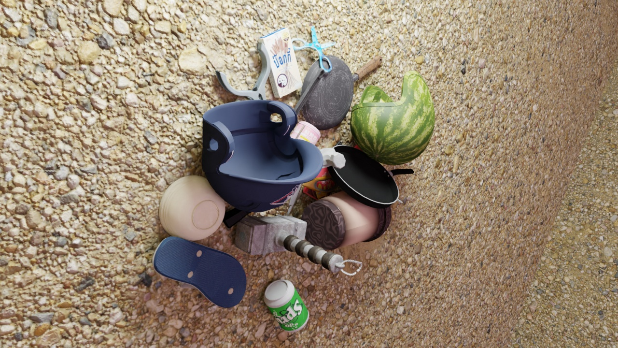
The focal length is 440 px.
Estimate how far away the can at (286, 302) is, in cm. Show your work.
Edge pixels: (272, 282), (300, 329)
Physical size parallel to the image plane ≈ 15.0 cm
Apparent size = √((300 - 272)² + (329 - 282)²) = 55 px
Depth = focal length × physical size / apparent size = 440 × 15.0 / 55 = 120.0 cm
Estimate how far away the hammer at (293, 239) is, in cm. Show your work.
Edge pixels: (234, 235), (361, 263)
Physical size parallel to the image plane ≈ 30.4 cm
Apparent size = √((361 - 234)² + (263 - 235)²) = 130 px
Depth = focal length × physical size / apparent size = 440 × 30.4 / 130 = 102.9 cm
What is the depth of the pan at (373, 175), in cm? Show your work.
Edge pixels: (327, 167), (398, 194)
Physical size parallel to the image plane ≈ 21.7 cm
Apparent size = √((398 - 327)² + (194 - 167)²) = 76 px
Depth = focal length × physical size / apparent size = 440 × 21.7 / 76 = 125.6 cm
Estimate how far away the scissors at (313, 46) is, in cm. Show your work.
Edge pixels: (292, 39), (332, 68)
Physical size parallel to the image plane ≈ 12.7 cm
Apparent size = √((332 - 292)² + (68 - 39)²) = 49 px
Depth = focal length × physical size / apparent size = 440 × 12.7 / 49 = 114.0 cm
